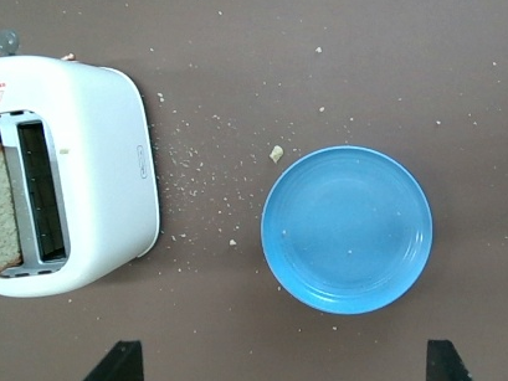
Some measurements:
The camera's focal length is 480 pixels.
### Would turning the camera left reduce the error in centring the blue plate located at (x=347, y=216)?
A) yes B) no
B)

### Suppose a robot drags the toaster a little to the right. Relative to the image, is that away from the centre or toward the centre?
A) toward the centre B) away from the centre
A)

